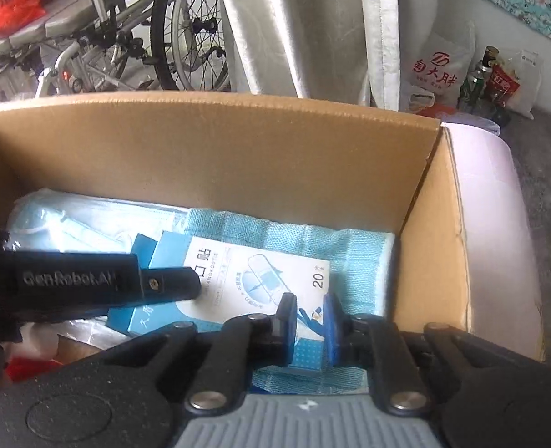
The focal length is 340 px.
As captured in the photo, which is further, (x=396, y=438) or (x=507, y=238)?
(x=507, y=238)

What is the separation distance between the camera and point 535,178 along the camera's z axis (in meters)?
0.90

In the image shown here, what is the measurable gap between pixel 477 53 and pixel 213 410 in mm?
1358

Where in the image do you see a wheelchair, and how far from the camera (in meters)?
[122, 34], 0.647 meters

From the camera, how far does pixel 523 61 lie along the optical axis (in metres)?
0.90

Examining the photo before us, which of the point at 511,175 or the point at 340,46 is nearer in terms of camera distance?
the point at 511,175

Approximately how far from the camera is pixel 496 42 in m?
0.89

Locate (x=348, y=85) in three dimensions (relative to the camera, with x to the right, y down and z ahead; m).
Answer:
(0.141, -0.277, 0.630)

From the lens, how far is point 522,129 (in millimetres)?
1025

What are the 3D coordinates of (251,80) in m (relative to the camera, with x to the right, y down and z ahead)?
(-0.053, -0.294, 0.660)

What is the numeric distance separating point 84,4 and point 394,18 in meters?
0.68

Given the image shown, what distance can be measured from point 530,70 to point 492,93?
7.62 inches

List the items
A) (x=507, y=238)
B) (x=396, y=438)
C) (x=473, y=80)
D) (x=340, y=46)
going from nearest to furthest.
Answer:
(x=396, y=438), (x=507, y=238), (x=340, y=46), (x=473, y=80)

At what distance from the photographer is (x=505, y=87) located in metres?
1.00

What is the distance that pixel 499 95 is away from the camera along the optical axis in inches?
40.94

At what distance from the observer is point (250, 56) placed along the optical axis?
2.033 ft

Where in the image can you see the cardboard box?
(213, 161)

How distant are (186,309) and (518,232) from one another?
263 millimetres

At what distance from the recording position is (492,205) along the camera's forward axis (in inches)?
9.67

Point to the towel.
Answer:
(349,252)
